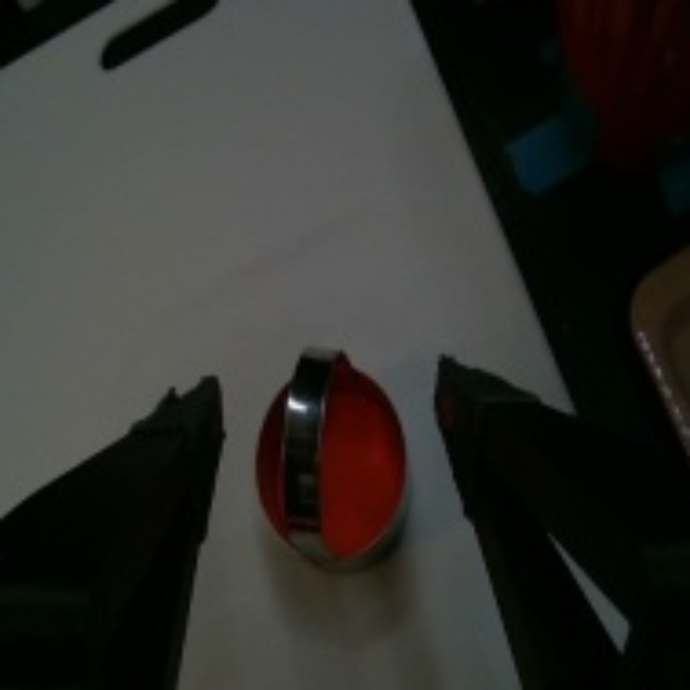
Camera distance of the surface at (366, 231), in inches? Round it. 10 inches
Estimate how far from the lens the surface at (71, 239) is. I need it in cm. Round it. 29 centimeters
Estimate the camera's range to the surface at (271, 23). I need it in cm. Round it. 32 centimeters
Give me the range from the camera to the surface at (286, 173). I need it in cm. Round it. 28 centimeters
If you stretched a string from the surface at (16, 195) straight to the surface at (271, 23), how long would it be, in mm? 163 millimeters
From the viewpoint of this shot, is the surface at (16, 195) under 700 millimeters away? Yes
